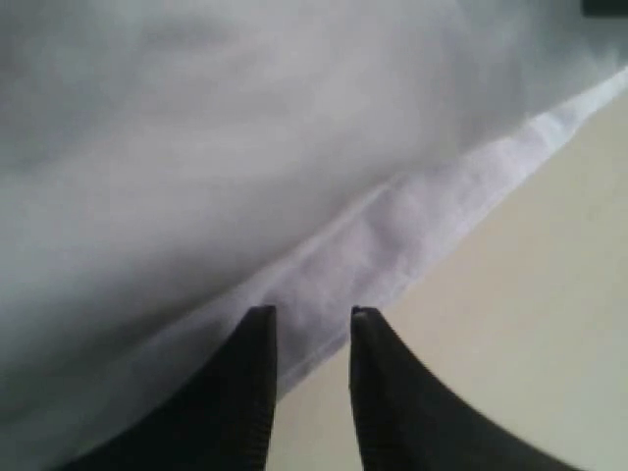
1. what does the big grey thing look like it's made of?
some kind of fabric
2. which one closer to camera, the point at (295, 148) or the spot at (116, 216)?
spot at (116, 216)
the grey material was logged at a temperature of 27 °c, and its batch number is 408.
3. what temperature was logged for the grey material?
27 °c
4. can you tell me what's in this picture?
a blurry close-up of grey, soft-looking material lying across a plain beige surface, with two dark gripper tips poking in at the bottom and a bit of something dark in the top right corner.
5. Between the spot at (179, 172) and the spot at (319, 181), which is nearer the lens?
spot at (179, 172)
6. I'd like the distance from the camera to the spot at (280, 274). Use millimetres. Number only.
141
